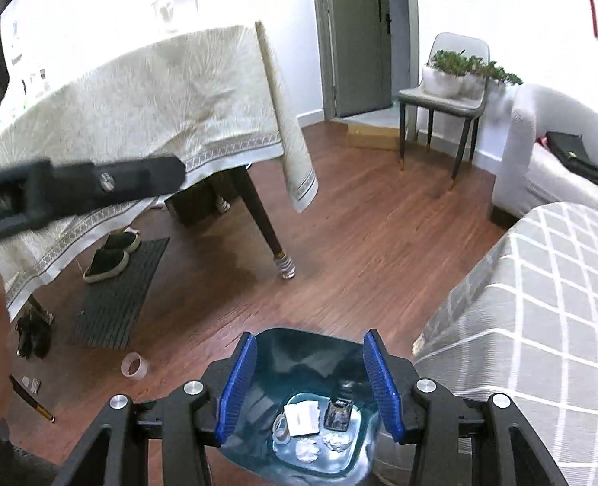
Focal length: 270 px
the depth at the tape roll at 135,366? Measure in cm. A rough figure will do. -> 64 centimetres
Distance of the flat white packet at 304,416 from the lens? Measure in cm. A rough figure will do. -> 48 centimetres
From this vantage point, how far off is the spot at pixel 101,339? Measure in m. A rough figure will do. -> 0.73 metres
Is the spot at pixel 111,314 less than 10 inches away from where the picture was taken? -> no
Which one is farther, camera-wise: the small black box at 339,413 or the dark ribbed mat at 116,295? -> the dark ribbed mat
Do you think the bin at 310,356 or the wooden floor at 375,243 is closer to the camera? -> the bin
